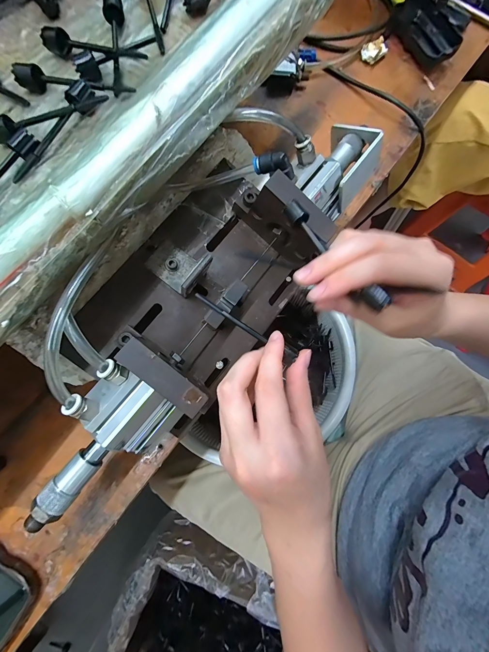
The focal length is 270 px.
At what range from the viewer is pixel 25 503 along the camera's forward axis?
0.852 feet

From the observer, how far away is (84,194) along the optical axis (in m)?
0.17

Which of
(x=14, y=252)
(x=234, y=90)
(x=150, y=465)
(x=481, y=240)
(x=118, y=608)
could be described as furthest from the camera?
(x=481, y=240)

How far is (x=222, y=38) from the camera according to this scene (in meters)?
0.20

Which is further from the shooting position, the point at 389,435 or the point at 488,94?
the point at 488,94

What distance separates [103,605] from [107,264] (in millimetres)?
1265

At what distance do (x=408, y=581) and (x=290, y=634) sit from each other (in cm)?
10.1

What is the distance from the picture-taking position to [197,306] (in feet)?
0.88

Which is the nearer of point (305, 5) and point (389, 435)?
point (305, 5)

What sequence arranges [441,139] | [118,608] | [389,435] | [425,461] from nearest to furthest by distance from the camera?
[425,461]
[389,435]
[118,608]
[441,139]

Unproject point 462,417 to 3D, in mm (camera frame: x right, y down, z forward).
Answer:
(278, 117, 348)

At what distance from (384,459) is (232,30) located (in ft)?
1.47

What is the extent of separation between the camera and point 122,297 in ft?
0.85

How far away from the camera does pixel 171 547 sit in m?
0.49

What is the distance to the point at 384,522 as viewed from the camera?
0.29 metres

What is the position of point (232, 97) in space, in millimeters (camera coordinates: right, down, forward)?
(-10, -179, 213)

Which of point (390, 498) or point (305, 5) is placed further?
point (390, 498)

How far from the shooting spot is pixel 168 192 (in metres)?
0.28

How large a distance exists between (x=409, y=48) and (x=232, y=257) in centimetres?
43.3

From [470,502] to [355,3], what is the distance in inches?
26.81

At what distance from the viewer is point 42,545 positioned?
25.4cm

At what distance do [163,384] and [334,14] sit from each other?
0.60m

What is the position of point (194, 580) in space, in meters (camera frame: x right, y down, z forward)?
(-0.085, 0.434, 0.464)
